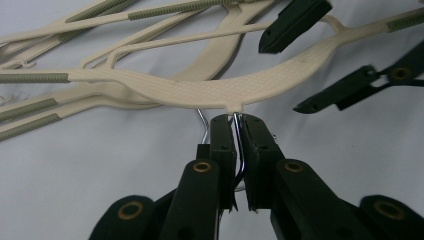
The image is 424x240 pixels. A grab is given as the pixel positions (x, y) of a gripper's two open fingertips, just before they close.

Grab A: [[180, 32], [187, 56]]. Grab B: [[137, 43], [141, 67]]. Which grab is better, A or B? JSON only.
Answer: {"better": "B", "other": "slips"}

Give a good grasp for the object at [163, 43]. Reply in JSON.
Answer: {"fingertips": [[149, 27], [168, 66]]}

